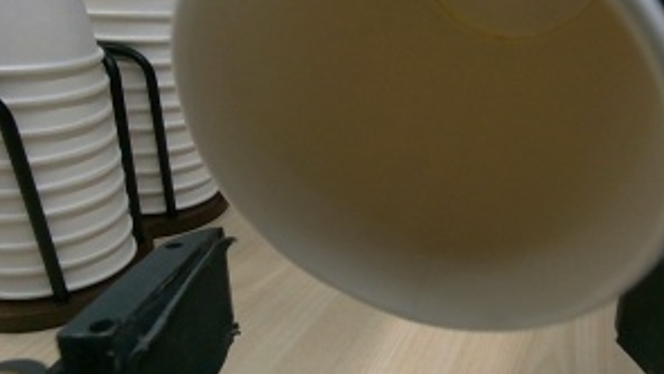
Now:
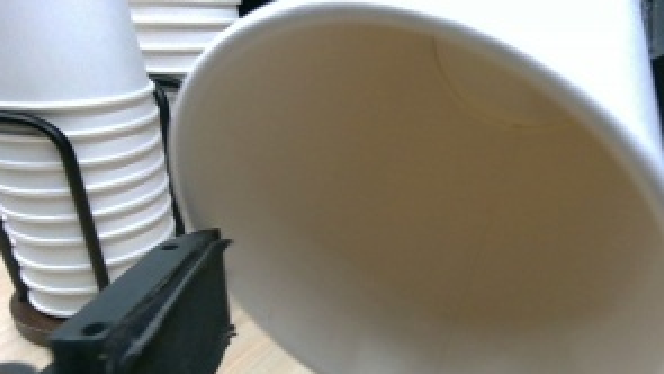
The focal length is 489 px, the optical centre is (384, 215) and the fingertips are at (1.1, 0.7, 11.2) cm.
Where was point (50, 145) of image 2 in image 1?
out of view
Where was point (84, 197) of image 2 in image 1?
[27, 170]
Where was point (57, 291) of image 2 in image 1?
out of view
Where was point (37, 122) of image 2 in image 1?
out of view
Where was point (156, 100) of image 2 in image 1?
[106, 68]
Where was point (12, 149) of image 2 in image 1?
out of view
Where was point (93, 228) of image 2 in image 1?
[38, 205]
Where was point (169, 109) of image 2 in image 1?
[121, 78]
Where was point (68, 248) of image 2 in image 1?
[10, 226]
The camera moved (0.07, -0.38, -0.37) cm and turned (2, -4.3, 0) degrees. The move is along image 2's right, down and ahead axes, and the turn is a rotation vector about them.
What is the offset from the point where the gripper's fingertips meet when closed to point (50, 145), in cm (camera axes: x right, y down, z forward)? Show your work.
Match in image 1: out of view, so can't triangulate
Depth ~ 22.9 cm
Right of the camera ~ -15.8 cm
Down from the camera ~ -3.3 cm
From the fingertips = (right, down, depth) - fingertips = (-15.8, -3.3, 22.9) - (1.1, 0.7, 11.2) = (-16.9, -4.0, 11.7) cm
If I closed now, would that point be between the fingertips? no
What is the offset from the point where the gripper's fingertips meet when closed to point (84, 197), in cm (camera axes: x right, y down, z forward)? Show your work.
Match in image 1: (27, 170)
Lens distortion: small
Without the rotation = (27, 170) rotated by (-2, 4.3, 0) degrees = (81, 189)
Parallax in y = 189 - 197 = -8 px, too small to triangulate
Depth ~ 24.0 cm
Right of the camera ~ -14.9 cm
Down from the camera ~ -0.9 cm
From the fingertips = (right, down, depth) - fingertips = (-14.9, -0.9, 24.0) - (1.1, 0.7, 11.2) = (-16.0, -1.6, 12.8) cm
If I closed now, would that point be between the fingertips? no
